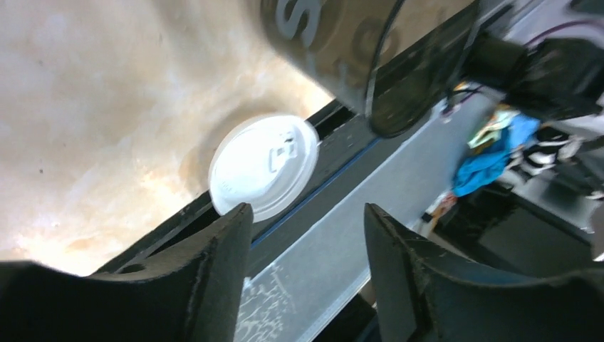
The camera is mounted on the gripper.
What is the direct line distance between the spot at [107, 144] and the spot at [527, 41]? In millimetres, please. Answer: approx 737 mm
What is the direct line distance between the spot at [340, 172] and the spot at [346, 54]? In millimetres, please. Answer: approx 228 mm
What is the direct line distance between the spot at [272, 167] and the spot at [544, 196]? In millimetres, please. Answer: approx 4718 mm
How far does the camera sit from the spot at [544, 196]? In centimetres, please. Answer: Maybe 384.8 cm.
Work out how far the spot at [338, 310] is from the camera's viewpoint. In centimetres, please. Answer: The depth is 70.8 cm.
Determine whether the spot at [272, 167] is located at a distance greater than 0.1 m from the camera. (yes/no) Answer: yes
